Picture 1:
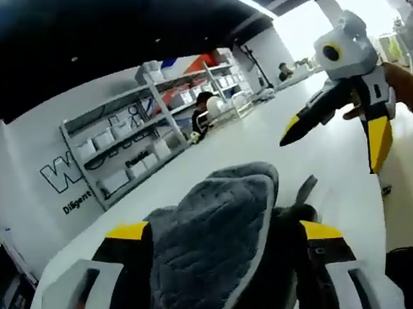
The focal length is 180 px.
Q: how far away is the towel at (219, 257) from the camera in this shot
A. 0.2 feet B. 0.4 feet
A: B. 0.4 feet
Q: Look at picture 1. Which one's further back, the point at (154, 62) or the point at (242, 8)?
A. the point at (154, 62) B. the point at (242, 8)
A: B. the point at (242, 8)
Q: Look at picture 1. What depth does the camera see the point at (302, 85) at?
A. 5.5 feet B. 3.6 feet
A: B. 3.6 feet
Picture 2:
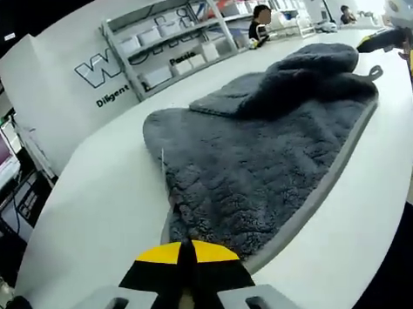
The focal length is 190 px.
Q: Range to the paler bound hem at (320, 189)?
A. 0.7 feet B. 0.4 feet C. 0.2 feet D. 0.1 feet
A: B. 0.4 feet
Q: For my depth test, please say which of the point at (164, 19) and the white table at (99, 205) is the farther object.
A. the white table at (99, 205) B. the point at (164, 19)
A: B. the point at (164, 19)
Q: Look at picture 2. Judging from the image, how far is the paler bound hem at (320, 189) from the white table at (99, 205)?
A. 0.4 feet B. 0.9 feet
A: B. 0.9 feet
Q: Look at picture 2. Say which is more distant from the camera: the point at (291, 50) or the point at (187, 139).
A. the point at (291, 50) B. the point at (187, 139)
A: A. the point at (291, 50)
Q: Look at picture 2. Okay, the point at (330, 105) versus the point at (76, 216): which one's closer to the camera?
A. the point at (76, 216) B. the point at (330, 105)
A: B. the point at (330, 105)
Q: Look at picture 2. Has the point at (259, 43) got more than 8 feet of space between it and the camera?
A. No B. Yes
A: A. No
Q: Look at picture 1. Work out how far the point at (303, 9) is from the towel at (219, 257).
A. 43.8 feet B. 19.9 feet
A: B. 19.9 feet
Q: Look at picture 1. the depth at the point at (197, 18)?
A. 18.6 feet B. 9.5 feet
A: B. 9.5 feet
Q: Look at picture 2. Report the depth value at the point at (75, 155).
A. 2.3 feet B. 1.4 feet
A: A. 2.3 feet
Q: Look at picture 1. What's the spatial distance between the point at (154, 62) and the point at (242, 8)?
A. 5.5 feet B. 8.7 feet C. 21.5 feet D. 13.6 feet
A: B. 8.7 feet
